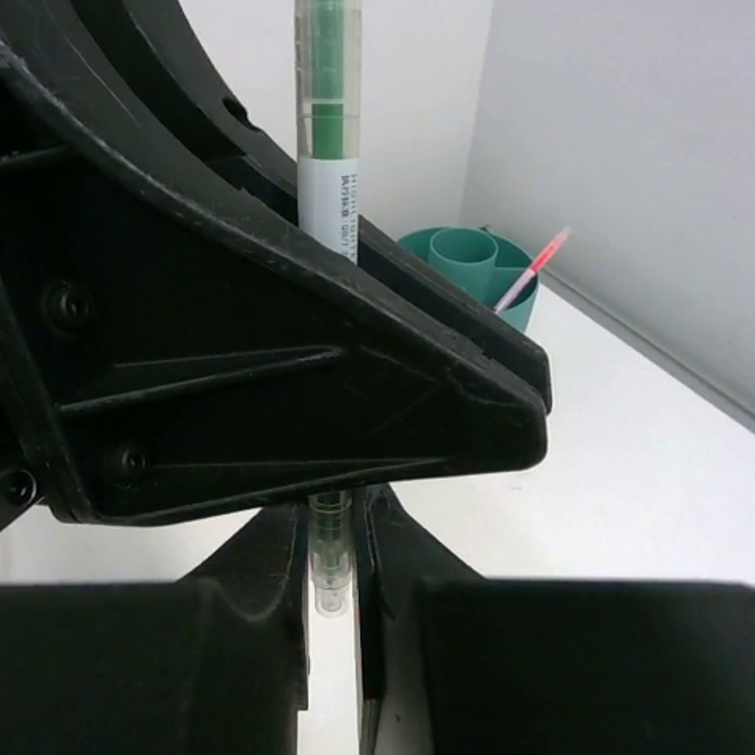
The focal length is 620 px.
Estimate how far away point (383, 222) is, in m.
0.85
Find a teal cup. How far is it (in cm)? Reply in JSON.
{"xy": [464, 252], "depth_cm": 58.6}
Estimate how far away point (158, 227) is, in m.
0.09
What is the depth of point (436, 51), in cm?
73.8
